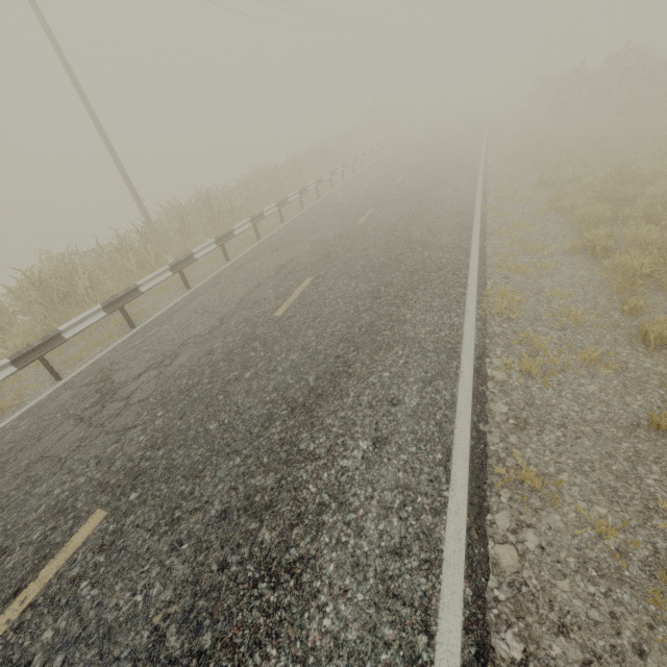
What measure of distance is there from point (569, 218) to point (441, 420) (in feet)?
26.0

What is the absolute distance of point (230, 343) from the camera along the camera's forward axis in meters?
6.21

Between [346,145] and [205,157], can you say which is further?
[205,157]

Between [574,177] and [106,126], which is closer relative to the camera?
[574,177]

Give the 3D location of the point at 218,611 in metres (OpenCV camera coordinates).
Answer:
(-0.94, 2.27, 2.73)

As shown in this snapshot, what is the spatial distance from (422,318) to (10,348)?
975 centimetres

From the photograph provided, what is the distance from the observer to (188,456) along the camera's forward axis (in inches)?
162

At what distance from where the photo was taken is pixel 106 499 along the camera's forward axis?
381cm

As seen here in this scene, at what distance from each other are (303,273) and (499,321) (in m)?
4.68

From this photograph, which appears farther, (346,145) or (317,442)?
(346,145)

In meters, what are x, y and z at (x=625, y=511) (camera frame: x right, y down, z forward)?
(2.61, 1.59, 2.98)

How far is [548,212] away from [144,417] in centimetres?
1085

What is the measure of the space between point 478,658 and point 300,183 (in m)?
20.5

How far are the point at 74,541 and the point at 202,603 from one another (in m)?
1.73

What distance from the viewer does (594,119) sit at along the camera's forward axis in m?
19.8

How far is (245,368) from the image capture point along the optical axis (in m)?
5.45

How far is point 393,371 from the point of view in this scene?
4793mm

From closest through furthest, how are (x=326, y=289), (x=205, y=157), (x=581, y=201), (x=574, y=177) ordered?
(x=326, y=289)
(x=581, y=201)
(x=574, y=177)
(x=205, y=157)

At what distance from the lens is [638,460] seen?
3326 mm

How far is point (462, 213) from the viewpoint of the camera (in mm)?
10266

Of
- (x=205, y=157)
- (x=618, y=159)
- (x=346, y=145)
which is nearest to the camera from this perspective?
(x=618, y=159)

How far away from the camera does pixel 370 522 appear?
10.2 ft

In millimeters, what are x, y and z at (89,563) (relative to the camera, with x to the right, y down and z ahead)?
(-2372, 2230, 3236)
